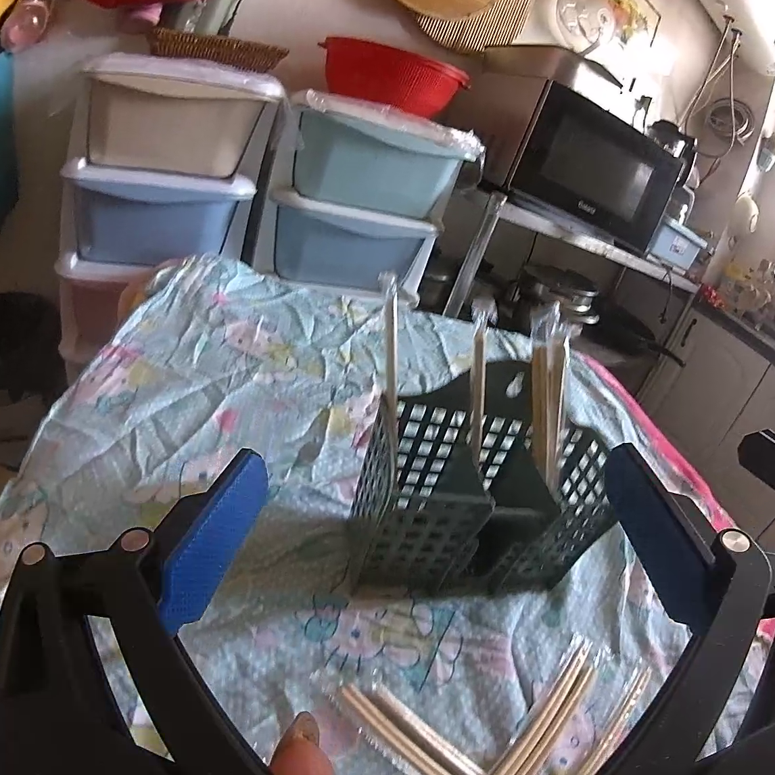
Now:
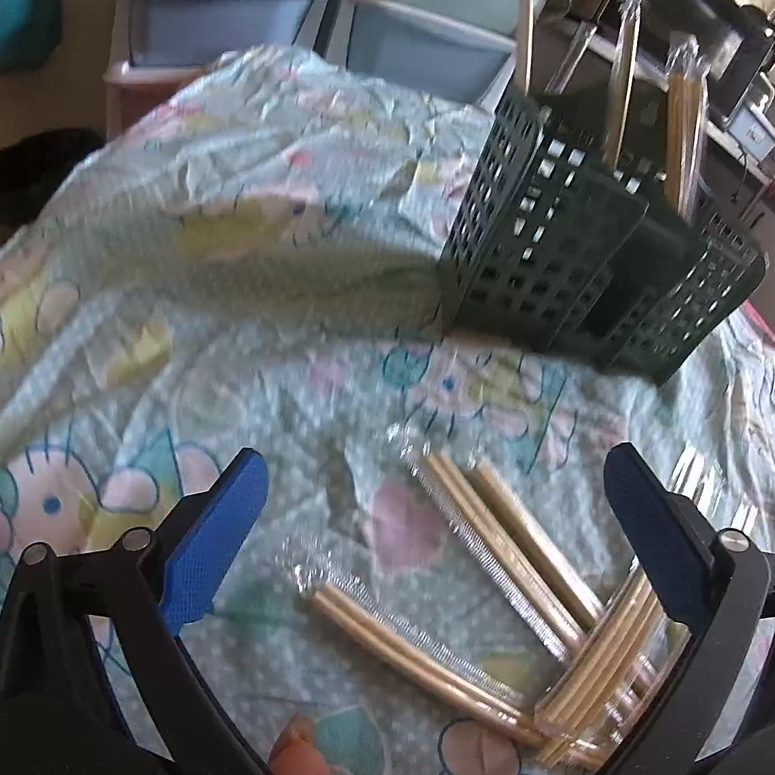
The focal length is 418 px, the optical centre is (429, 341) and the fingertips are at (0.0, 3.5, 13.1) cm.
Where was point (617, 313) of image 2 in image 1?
[494, 559]
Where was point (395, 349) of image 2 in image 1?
[311, 618]
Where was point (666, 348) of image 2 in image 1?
[557, 556]
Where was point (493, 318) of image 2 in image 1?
[390, 575]
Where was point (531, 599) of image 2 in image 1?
[424, 772]
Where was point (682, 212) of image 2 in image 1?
[548, 467]
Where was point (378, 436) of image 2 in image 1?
[306, 677]
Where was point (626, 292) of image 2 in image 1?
[498, 545]
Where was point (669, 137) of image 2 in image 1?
[534, 405]
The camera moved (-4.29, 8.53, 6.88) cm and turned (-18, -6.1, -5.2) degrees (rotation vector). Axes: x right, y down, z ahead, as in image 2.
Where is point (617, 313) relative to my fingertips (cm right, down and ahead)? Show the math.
In image 1: (494, 559)
Lens distortion: too large to triangulate
Estimated depth ≈ 21.9 cm
Right of the camera ≈ 10.7 cm
Down from the camera ≈ -1.6 cm
From the fingertips = (right, down, depth) − fingertips = (10.7, -1.6, 21.9) − (0.0, 3.5, 13.1) = (10.7, -5.1, 8.8) cm
Between the fingers? no
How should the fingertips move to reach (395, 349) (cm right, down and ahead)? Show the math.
In image 1: (311, 618)
Lens distortion: too large to triangulate
Estimated depth ≈ 19.2 cm
Right of the camera = (x − centre x) × depth / focal length = (395 − 429) × 19.2 / 418 = -1.6 cm
Down from the camera = (y − centre y) × depth / focal length = (349 − 341) × 19.2 / 418 = 0.4 cm
From the fingertips = (right, down, depth) − fingertips = (-1.6, 0.4, 19.2) − (0.0, 3.5, 13.1) = (-1.6, -3.1, 6.1) cm
Between the fingers? no
